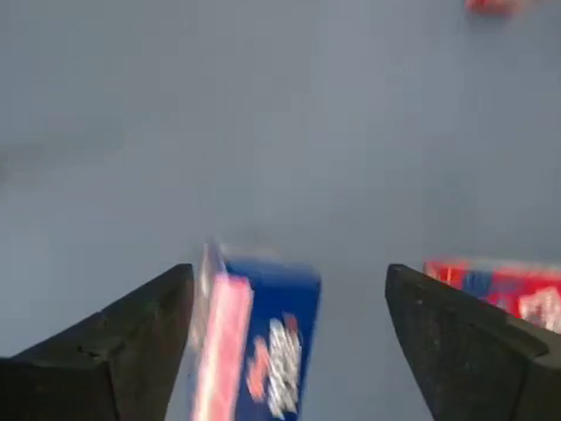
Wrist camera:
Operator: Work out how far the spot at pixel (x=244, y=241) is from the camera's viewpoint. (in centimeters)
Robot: The depth is 25.3 cm.
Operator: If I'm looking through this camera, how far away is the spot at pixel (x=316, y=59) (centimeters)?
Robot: I'd estimate 27.4 cm.
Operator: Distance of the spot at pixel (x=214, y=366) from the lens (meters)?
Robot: It's roughly 0.127 m from the lens.
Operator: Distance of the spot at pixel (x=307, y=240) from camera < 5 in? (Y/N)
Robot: N
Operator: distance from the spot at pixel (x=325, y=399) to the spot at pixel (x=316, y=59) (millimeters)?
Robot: Around 238 mm, point to point.
